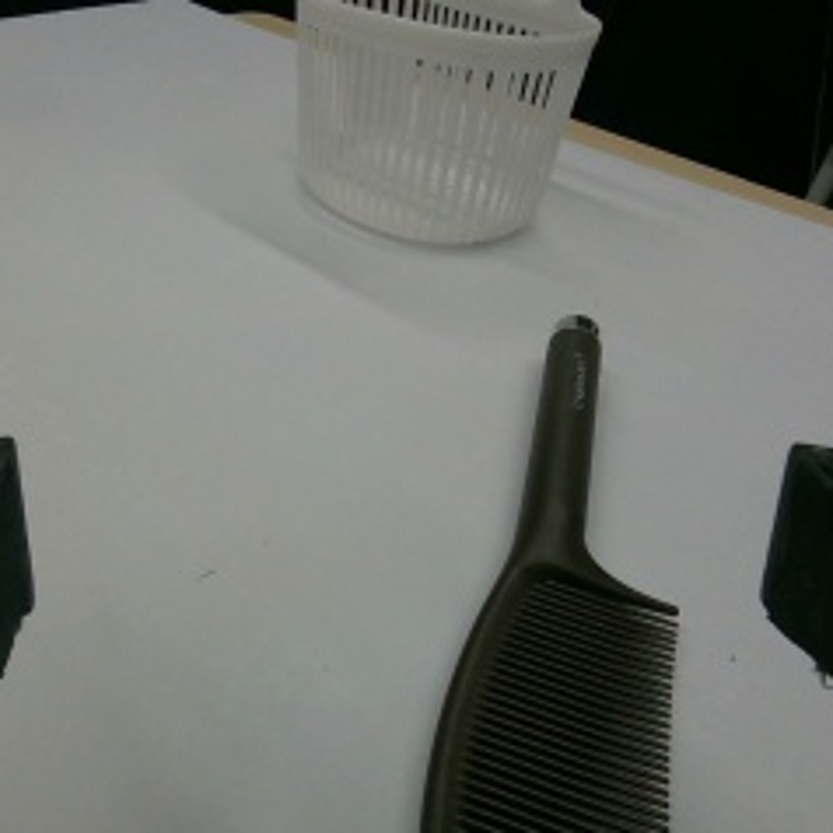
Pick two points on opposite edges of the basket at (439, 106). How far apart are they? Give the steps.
Real size ≈ 12.0 cm
Edge pixels: (299, 122), (565, 122)
Size in pixels = 565 − 299 = 266 px
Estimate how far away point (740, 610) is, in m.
0.209
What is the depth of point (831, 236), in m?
0.391
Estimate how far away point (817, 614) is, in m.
0.081
